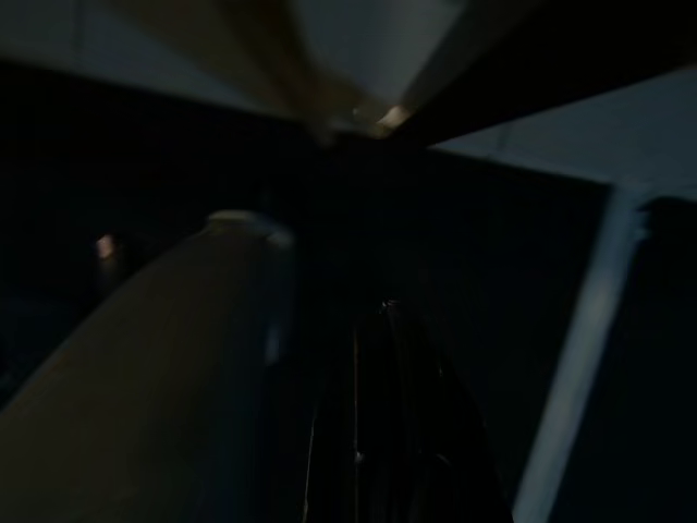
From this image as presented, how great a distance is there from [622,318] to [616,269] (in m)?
0.074

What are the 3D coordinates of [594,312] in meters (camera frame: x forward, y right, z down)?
(0.613, 0.350, 0.085)

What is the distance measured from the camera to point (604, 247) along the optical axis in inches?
23.50

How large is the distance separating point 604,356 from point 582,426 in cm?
11.6

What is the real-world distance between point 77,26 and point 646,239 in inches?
32.32

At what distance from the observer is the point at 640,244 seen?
596 millimetres

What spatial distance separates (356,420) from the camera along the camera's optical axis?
0.071 meters

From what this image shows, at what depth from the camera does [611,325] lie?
0.616 meters

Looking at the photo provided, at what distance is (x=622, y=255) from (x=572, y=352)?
15.5 cm

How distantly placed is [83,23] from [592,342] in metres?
0.828

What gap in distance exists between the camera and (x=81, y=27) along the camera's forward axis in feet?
1.861

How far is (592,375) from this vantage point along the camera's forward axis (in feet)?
2.070

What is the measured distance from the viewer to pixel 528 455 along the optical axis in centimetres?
65.7

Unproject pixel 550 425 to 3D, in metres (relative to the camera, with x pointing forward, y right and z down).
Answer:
(0.649, 0.305, 0.262)

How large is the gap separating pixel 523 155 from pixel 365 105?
0.223m

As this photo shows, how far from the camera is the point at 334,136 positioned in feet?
1.836

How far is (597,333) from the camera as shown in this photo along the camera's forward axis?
61.9cm

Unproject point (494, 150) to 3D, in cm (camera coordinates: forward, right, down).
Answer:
(57.9, 19.5, -13.7)
